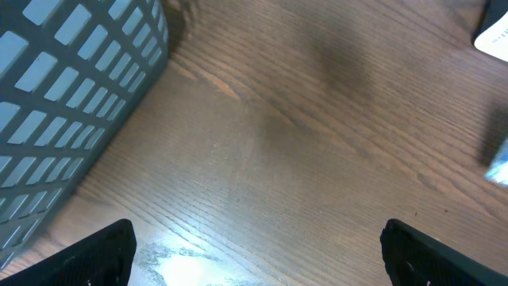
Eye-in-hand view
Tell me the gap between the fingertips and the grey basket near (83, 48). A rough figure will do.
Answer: approximately 175 millimetres
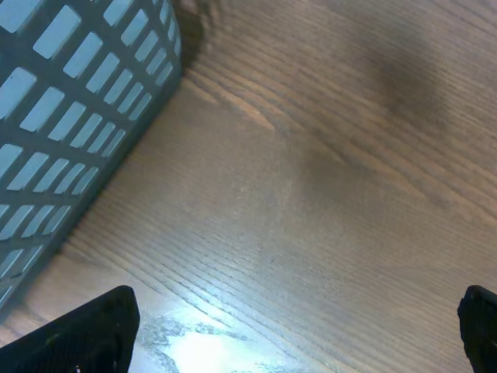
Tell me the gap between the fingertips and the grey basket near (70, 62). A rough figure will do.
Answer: approximately 175 millimetres
